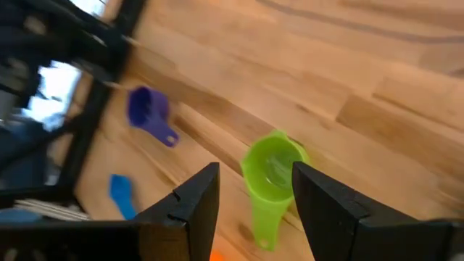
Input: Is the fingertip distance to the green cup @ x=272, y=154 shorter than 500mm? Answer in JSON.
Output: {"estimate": true}
